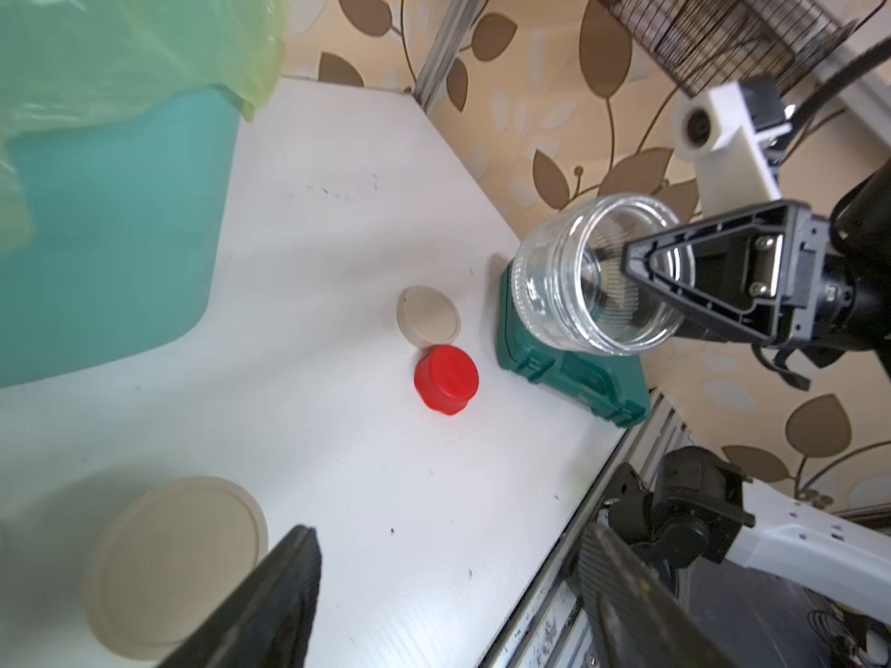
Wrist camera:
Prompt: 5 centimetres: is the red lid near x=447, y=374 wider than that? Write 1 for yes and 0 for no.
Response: 1

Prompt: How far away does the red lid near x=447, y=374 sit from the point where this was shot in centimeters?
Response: 40.1 centimetres

